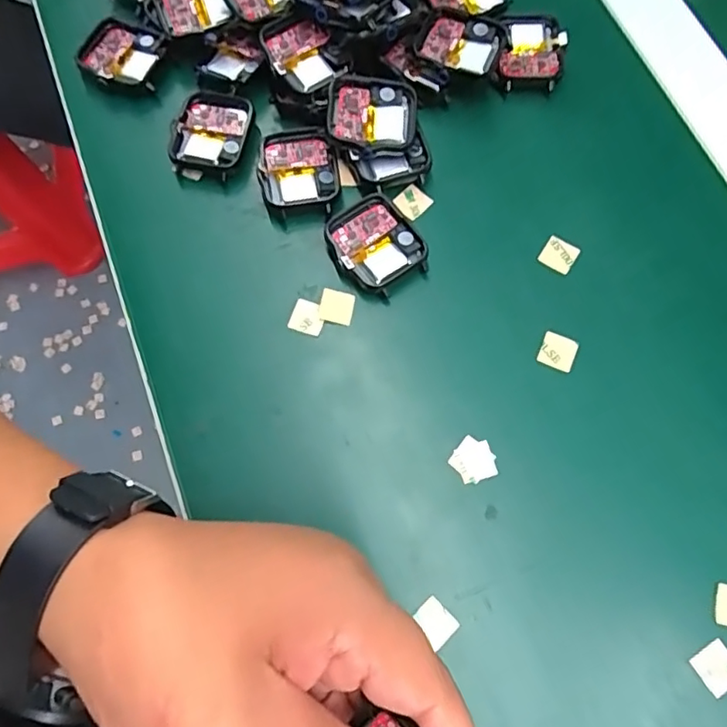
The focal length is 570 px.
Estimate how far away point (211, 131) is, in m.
0.281
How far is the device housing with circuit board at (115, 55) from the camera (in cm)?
29.9
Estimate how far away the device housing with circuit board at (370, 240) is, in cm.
26.8
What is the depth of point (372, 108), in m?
0.272
